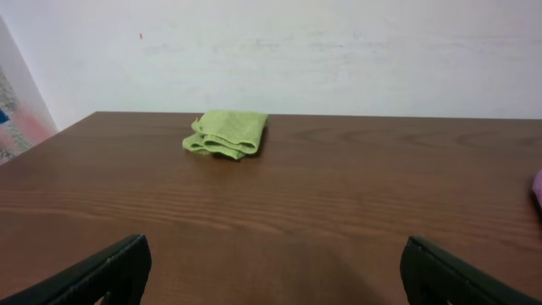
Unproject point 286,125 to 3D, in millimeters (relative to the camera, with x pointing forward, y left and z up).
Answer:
(578, -28, 57)

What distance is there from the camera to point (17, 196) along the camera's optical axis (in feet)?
1.35

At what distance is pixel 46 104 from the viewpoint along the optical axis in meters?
0.76

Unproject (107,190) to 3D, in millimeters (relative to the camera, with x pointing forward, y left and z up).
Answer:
(415, 252, -56)

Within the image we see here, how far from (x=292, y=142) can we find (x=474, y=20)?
1.344 feet

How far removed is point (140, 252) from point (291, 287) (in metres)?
0.21

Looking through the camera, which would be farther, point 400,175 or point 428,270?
point 400,175

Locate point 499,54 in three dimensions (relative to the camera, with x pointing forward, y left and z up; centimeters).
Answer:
(52.9, -43.9, 19.2)

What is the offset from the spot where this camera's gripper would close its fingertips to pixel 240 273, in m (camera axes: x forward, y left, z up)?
(0.187, 0.032, -0.090)

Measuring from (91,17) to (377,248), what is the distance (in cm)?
74.3

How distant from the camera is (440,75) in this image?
0.56 m

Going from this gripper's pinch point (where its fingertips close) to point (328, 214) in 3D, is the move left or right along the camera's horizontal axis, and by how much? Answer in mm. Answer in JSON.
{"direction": "right", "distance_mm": 71}

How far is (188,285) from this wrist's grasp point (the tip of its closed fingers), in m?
0.22

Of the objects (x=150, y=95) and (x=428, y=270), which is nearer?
(x=428, y=270)

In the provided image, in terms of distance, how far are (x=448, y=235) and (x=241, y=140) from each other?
315 mm

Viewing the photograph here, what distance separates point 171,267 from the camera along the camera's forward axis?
292mm

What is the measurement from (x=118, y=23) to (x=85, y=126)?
24.7 centimetres

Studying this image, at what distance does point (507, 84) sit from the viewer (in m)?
0.55

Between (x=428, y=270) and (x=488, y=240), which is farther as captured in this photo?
(x=488, y=240)

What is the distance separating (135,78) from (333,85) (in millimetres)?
479

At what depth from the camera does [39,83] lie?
0.73 metres

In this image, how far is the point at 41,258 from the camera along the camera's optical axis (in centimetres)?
30.8

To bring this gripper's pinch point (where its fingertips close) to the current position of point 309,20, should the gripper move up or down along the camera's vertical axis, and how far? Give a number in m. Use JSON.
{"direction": "up", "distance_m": 0.301}

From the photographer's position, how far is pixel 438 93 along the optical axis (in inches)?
22.91

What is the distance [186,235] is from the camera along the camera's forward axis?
0.33 m

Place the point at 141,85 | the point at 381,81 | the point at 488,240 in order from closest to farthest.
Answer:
the point at 488,240 < the point at 381,81 < the point at 141,85

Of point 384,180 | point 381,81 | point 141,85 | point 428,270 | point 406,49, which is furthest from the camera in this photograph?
point 141,85
